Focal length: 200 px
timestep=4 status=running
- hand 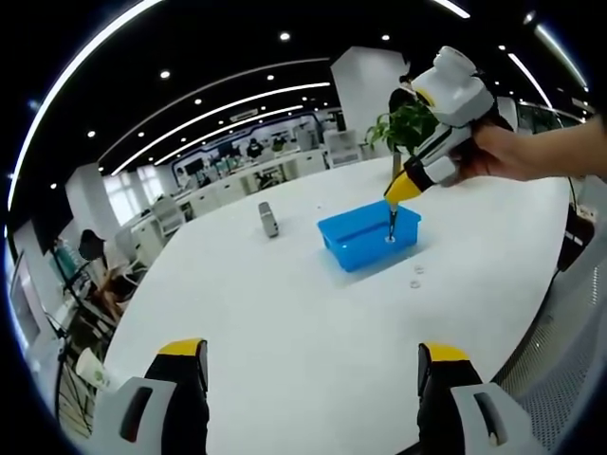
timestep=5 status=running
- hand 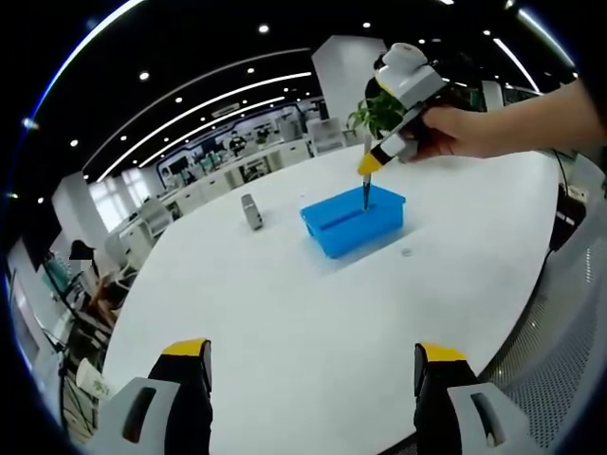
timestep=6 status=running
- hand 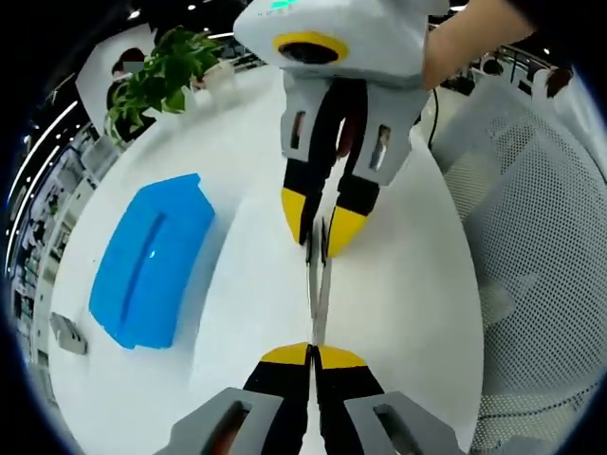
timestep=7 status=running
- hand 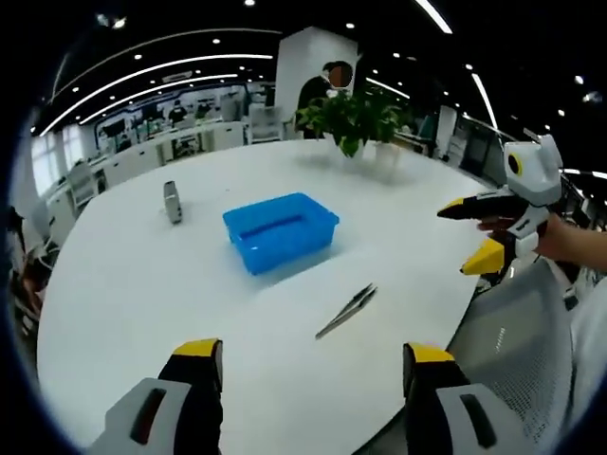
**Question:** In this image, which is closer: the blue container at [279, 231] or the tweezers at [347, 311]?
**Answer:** The tweezers

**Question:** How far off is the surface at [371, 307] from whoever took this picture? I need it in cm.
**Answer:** About 26.3 cm

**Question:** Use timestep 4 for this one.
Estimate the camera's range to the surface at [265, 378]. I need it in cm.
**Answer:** About 19.5 cm

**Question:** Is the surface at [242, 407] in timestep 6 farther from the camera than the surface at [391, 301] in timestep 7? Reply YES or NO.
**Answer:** NO

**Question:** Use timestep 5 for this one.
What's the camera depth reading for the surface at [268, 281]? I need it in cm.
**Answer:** About 32.4 cm

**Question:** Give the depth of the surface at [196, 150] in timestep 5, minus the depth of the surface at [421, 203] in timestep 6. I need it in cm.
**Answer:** 405.7 cm

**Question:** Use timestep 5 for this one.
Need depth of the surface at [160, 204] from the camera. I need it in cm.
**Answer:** About 210.4 cm

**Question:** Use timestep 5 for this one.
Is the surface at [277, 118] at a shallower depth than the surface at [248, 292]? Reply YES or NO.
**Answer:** NO

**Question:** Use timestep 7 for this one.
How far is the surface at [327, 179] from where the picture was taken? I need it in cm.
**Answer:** About 60.8 cm

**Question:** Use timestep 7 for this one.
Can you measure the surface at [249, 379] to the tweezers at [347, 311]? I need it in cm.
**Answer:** About 15.2 cm

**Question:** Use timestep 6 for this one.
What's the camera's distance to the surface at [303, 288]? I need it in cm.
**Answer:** About 14.9 cm

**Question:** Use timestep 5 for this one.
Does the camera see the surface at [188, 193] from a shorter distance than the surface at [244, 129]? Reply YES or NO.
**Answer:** YES

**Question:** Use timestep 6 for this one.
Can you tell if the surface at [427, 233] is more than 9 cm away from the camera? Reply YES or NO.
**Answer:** YES

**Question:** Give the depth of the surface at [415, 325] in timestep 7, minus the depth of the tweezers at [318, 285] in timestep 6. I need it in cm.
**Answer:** 9.3 cm

